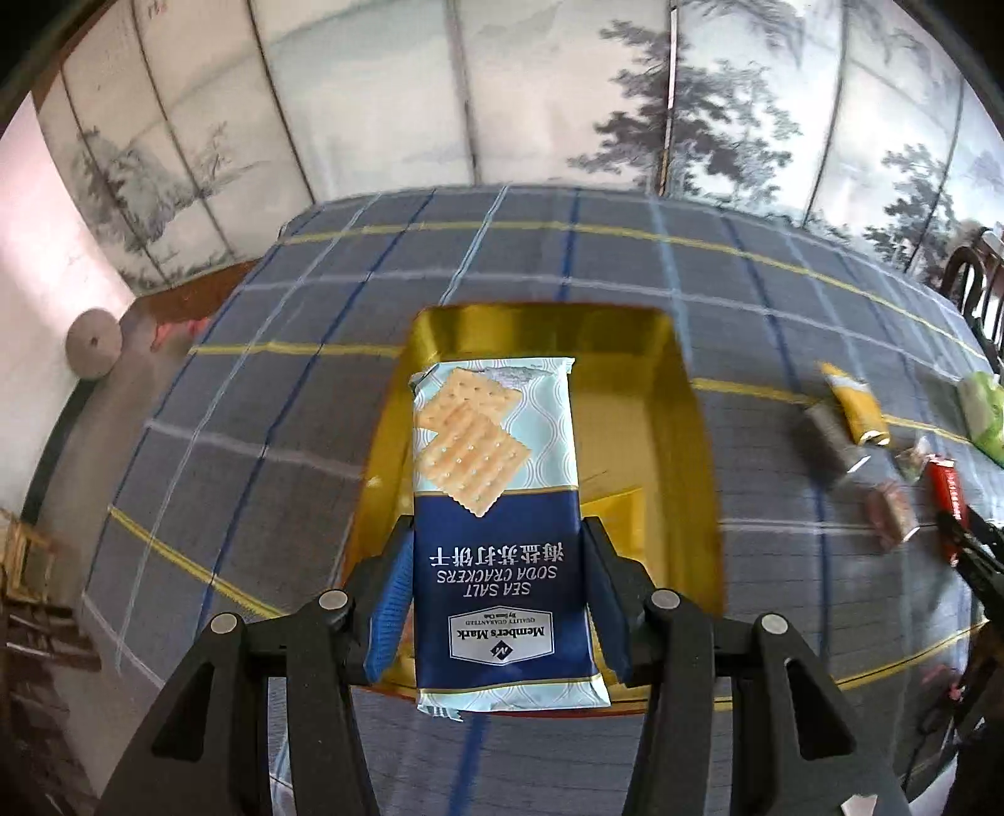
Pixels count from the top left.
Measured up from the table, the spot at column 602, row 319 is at 3.7 cm.
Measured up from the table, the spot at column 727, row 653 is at 13.4 cm.
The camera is 21.5 cm above the table.
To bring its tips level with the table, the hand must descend 8.7 cm.
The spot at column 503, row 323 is 3.2 cm above the table.
